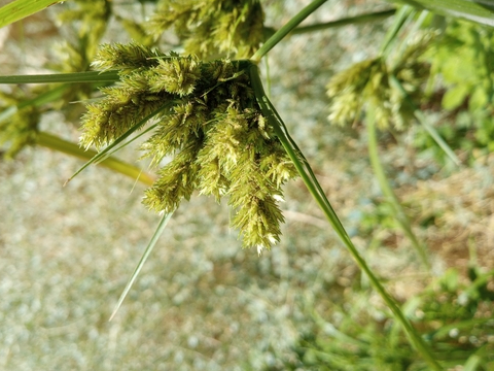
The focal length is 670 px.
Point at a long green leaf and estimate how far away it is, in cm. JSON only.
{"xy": [331, 212], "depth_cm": 12.9}
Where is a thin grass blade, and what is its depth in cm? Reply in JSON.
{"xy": [142, 261], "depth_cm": 12.7}
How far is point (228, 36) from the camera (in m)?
0.151
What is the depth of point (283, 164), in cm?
12.2
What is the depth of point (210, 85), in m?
0.132
